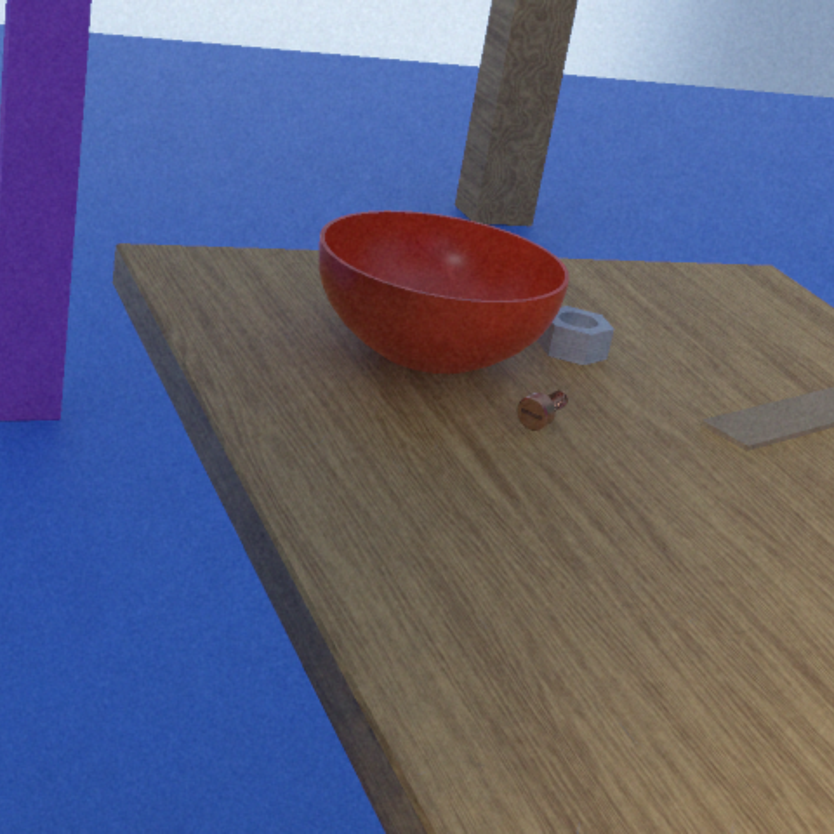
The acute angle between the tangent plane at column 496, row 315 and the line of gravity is 4°.
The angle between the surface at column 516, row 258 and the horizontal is 82°.
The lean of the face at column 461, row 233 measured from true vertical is 5°.
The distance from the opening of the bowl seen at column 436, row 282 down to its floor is 0.06 m.
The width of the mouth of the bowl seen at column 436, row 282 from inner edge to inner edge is 0.14 m.
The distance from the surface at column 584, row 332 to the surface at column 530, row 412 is 0.11 m.
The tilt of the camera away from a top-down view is 65°.
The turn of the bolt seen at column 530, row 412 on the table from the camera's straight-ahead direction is 30°.
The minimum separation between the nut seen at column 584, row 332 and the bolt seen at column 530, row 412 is 0.08 m.
